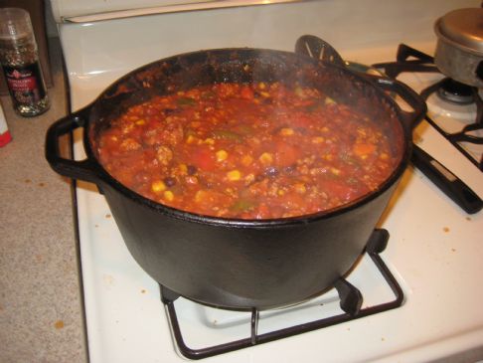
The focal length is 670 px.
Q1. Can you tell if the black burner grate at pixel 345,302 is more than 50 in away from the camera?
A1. No

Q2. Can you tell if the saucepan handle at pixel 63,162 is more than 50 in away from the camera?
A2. No

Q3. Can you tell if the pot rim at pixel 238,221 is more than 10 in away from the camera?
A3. Yes

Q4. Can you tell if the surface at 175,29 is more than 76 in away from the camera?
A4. No

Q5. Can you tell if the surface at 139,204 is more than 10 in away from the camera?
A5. Yes

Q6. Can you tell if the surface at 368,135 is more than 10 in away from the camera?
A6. Yes

